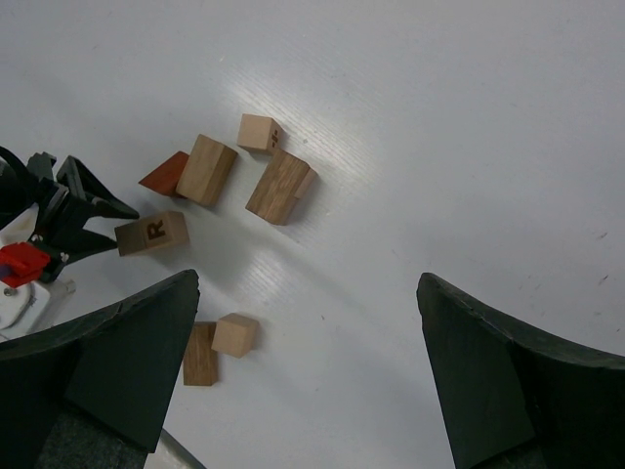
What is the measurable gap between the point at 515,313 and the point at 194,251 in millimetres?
306

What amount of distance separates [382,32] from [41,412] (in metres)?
0.379

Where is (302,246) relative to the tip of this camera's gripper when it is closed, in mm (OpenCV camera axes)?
(-12, -5, 218)

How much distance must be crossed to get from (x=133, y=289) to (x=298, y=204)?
0.197 metres

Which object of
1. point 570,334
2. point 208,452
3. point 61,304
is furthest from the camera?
point 208,452

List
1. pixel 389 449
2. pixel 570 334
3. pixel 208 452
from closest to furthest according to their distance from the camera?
1. pixel 570 334
2. pixel 389 449
3. pixel 208 452

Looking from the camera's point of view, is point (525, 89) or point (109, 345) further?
point (525, 89)

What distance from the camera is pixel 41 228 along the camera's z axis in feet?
0.854

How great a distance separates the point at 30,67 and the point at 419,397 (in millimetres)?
540

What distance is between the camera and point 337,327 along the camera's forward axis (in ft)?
1.179

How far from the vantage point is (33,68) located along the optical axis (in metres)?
0.428

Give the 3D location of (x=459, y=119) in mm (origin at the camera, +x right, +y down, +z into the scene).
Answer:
(125, -101, 343)

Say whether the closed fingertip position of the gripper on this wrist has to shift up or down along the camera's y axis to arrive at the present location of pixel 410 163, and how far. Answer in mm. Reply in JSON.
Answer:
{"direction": "up", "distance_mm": 81}

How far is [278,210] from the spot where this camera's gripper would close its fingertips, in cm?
18.4

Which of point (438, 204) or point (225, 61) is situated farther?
point (225, 61)

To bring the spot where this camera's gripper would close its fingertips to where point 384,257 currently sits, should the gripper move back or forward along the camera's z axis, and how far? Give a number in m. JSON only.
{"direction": "forward", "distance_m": 0.204}

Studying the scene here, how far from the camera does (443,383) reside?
0.117 m

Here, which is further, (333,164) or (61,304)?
(333,164)

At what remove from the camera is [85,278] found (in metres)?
0.410

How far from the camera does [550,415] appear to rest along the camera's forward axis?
2.45 inches

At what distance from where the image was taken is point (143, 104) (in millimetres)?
402

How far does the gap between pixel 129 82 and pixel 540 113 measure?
1.331 feet

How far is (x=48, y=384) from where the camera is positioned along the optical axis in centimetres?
6.9

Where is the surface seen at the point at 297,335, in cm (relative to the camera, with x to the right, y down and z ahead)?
(-2.2, 9.8, 36.6)

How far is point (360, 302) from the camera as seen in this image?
0.356m

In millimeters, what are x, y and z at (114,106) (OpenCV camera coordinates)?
(-220, -135, 408)

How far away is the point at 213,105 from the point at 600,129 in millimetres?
354
